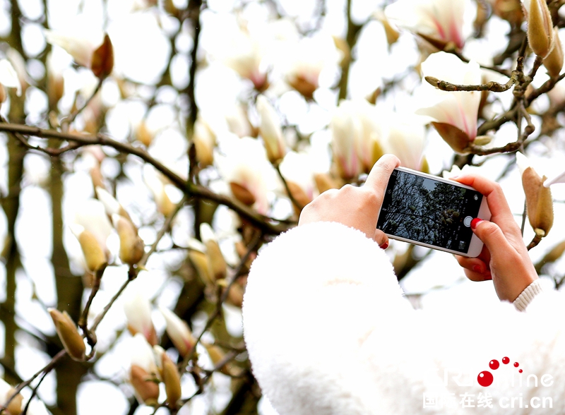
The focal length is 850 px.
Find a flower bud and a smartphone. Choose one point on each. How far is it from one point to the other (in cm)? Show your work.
Flower bud: pixel (536, 197), depth ~ 83.5 cm
Smartphone: pixel (431, 212), depth ~ 84.9 cm
Offset across the image ~ 10.1 cm
Depth offset = 84.9 - 83.5 = 1.4 cm
Straight-line distance = sqrt(offset across the image**2 + depth offset**2) = sqrt(10.1**2 + 1.4**2) = 10.2 cm
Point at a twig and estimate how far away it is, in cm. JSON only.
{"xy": [473, 87], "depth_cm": 79.7}
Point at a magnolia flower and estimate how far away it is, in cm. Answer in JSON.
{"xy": [452, 103], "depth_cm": 89.1}
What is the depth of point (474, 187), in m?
0.85
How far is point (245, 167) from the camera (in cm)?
109.4
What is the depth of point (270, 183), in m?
1.13
